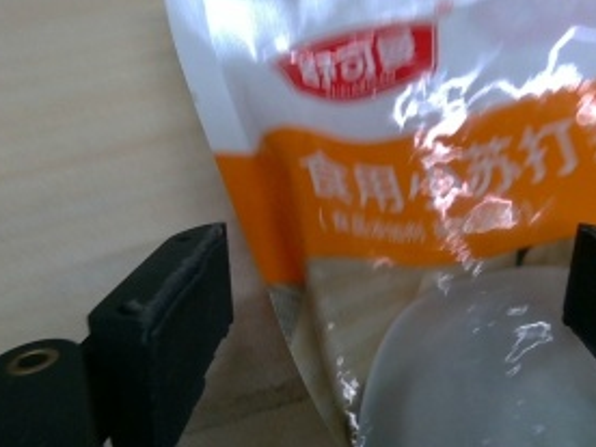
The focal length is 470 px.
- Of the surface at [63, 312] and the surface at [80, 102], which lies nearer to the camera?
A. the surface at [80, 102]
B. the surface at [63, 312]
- B
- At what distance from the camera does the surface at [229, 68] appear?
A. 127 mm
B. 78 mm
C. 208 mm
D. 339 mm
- A
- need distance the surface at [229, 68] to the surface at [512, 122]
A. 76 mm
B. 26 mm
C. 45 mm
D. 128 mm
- A
